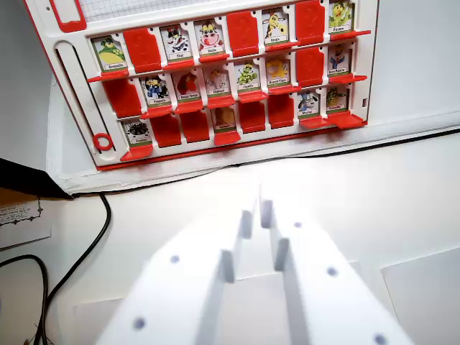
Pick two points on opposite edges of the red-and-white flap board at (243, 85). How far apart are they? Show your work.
Real size ≈ 31.4 cm
Edge pixels: (59, 85), (371, 85)
Size in pixels = 371 - 59 = 312 px
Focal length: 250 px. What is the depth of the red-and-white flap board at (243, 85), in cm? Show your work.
Distance = focal length · real size / size in pixels = 250 · 31.4 / 312 = 25.2 cm
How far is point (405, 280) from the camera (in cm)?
24.7
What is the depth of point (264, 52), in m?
0.24
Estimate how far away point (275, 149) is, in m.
0.29
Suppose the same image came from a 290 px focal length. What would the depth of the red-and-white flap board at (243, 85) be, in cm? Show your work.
Distance = focal length · real size / size in pixels = 290 · 31.4 / 312 = 29.2 cm
